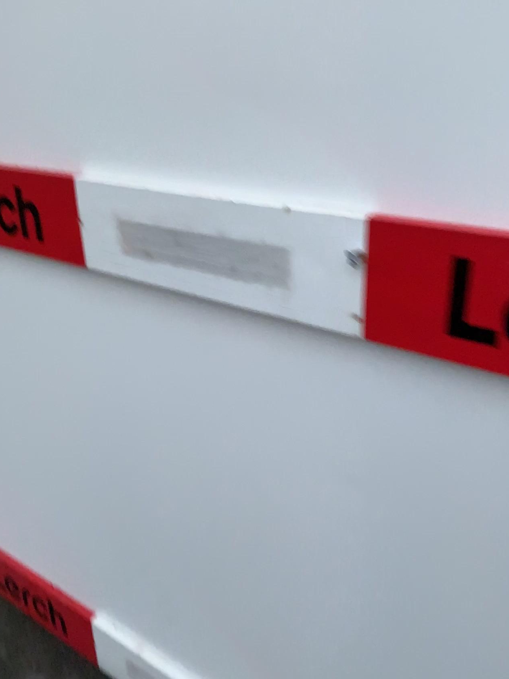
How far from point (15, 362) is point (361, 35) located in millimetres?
970

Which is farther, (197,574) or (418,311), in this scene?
(197,574)

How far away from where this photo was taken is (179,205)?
34.1 inches

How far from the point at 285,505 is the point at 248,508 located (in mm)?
80

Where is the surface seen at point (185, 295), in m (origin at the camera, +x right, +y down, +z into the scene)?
(-0.10, -0.06, 0.93)

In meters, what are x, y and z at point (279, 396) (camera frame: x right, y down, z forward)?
(0.03, 0.08, 0.90)

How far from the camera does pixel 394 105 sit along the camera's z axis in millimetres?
651

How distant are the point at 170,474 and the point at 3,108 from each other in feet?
2.21

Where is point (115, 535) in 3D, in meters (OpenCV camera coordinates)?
(-0.28, 0.39, 1.31)

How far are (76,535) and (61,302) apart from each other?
554 millimetres

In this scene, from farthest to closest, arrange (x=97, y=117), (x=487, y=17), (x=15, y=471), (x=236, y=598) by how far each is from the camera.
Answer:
(x=15, y=471) → (x=236, y=598) → (x=97, y=117) → (x=487, y=17)

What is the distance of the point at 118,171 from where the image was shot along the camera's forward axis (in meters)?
0.94

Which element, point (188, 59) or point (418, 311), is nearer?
point (418, 311)

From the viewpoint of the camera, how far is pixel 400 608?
896 mm

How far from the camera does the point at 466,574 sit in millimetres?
809

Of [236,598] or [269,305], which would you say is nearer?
[269,305]

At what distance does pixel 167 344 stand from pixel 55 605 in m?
0.89

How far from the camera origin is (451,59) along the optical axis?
60 cm

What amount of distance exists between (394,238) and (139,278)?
425 mm

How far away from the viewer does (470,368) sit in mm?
690

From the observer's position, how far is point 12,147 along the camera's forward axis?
1.07 m

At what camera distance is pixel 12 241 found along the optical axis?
115 centimetres

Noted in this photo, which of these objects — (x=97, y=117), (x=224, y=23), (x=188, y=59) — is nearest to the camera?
(x=224, y=23)
